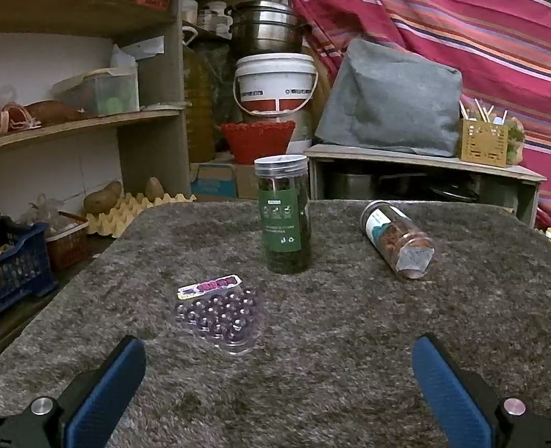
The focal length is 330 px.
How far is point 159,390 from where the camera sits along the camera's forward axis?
202 mm

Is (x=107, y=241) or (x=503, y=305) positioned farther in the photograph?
(x=107, y=241)

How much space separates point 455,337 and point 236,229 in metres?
0.35

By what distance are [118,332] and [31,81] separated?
0.73 meters

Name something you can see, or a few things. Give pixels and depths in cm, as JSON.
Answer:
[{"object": "upright green jar", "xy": [282, 223], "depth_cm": 35.5}, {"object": "toppled jar", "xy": [398, 239], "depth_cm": 35.1}, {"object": "blister pack", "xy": [219, 315], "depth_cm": 28.3}]

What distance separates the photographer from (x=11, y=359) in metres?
0.21

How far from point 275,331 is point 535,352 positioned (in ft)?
0.78

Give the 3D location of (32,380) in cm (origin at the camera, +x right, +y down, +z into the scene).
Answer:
(-20.4, 12.5, 19.1)

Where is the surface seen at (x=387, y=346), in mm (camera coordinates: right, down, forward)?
(92, 99, 242)

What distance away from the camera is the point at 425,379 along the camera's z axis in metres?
0.09

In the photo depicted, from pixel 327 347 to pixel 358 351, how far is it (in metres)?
0.03

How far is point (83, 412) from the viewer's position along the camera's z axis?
61 millimetres

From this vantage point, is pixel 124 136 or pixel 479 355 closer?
pixel 479 355

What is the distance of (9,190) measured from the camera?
58.7 centimetres

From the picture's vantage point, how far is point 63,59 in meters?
0.67

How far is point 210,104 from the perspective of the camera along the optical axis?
110.7cm

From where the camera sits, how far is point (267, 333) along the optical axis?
0.27 m

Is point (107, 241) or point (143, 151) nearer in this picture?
point (107, 241)
